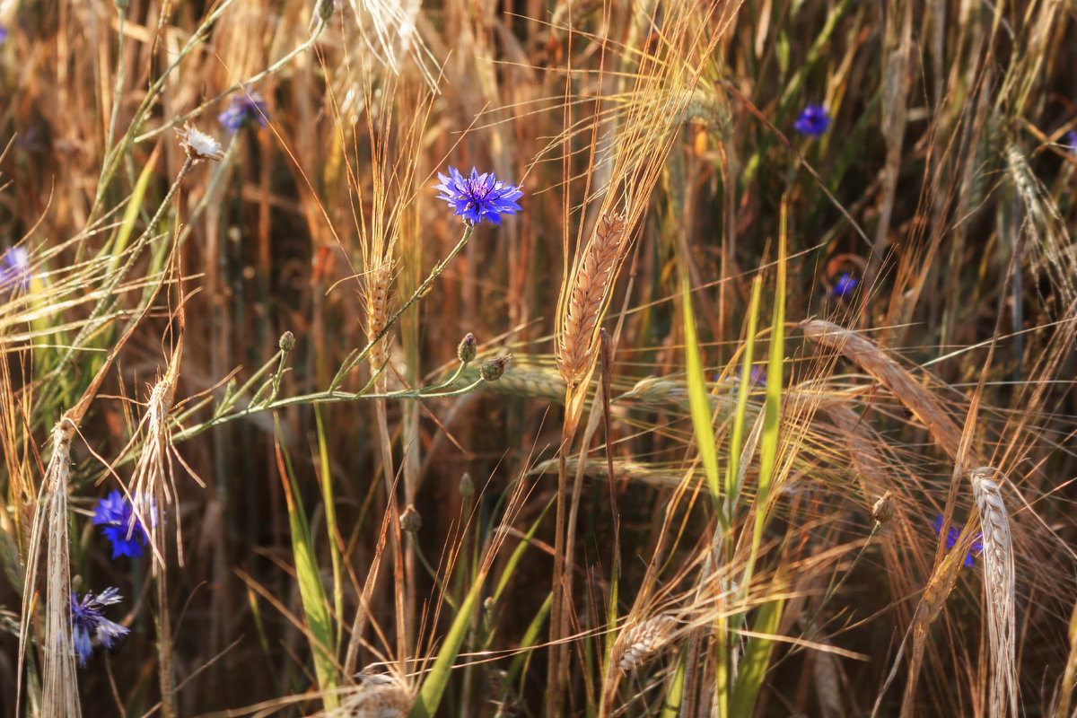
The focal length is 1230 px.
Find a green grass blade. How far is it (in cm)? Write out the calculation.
Position in the image: (310, 584)
Endpoints: (274, 415), (334, 707)
Apparent size = sqrt((334 - 274)^2 + (707 - 415)^2) = 298 px
Real size ≈ 13.3 cm
Distance from the camera = focal length * real size / apparent size = 1230 * 13.3 / 298 = 54.9 cm
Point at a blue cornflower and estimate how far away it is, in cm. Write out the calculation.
Position in the image: (478, 196)
Endpoints: (434, 185), (519, 205)
Apparent size = sqrt((519 - 434)^2 + (205 - 185)^2) = 87 px
Real size ≈ 3.8 cm
Distance from the camera = focal length * real size / apparent size = 1230 * 3.8 / 87 = 53.7 cm
